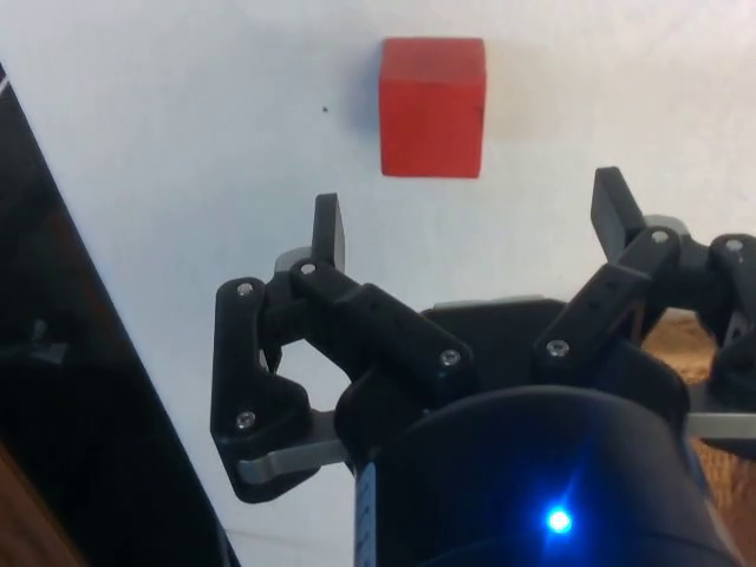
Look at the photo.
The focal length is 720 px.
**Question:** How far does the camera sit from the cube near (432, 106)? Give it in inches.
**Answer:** 12.5 in

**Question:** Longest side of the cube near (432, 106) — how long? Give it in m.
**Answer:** 0.066 m

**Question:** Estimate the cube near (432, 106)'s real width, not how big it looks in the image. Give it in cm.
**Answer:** 4.6 cm

